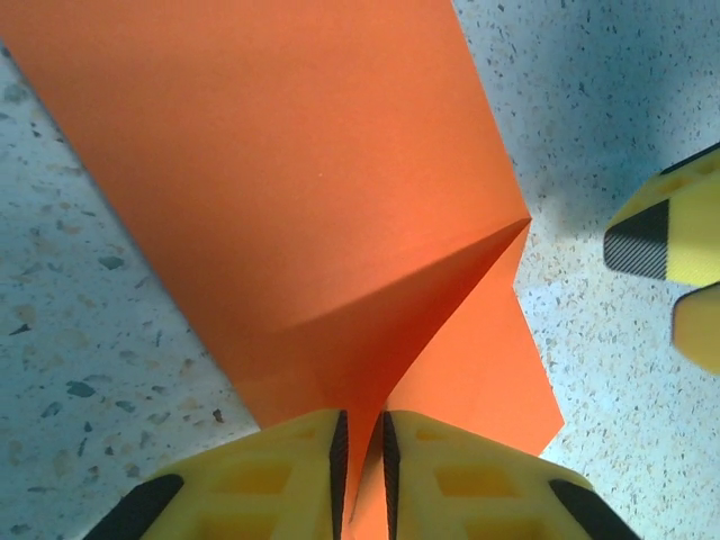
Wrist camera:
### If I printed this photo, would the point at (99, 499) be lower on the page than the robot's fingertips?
yes

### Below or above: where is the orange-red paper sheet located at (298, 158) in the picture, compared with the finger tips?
above

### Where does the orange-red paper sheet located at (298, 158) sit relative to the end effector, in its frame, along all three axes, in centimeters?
2 cm left, 5 cm up, 4 cm forward

